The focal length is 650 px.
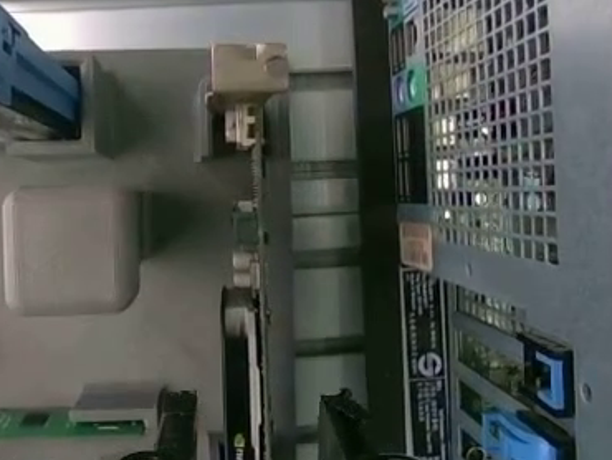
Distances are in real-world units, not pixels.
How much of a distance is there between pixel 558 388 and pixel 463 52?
10.4cm

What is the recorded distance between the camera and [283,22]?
0.29 metres

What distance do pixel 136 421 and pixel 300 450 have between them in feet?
0.26

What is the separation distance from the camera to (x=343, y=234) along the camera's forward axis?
0.977ft

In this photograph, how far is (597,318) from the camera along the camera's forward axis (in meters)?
0.14

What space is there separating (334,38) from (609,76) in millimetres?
173

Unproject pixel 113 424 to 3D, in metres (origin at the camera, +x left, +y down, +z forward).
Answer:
(0.079, 0.079, 0.260)

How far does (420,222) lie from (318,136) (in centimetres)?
6.6

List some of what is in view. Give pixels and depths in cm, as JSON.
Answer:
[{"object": "gpu", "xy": [245, 389], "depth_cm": 21.2}]

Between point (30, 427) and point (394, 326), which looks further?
point (394, 326)

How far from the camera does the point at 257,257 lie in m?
0.21

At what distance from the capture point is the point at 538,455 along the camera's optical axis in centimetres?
16.5

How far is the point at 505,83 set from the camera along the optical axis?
7.10 inches

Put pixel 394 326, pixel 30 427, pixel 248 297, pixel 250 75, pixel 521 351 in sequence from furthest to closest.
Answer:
pixel 394 326 > pixel 30 427 > pixel 248 297 > pixel 521 351 > pixel 250 75

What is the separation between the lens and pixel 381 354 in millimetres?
287

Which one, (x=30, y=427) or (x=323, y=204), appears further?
(x=323, y=204)

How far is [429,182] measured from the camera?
244 mm

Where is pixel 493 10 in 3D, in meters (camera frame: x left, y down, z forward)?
(-0.051, -0.061, 0.184)
